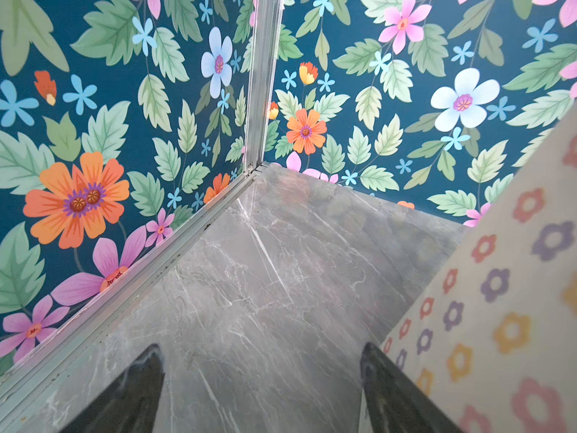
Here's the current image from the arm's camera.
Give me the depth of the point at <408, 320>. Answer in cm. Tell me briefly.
Depth: 17.0cm.
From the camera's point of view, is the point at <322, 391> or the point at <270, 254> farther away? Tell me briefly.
I'd go with the point at <270, 254>.
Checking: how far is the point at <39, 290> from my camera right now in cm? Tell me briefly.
Maybe 21.2cm.
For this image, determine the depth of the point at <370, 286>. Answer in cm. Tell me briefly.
It's about 31.7cm away.
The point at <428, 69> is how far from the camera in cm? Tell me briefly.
The camera is 42.4cm from the point at <428, 69>.
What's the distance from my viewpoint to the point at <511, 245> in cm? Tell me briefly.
Depth: 10.7cm.
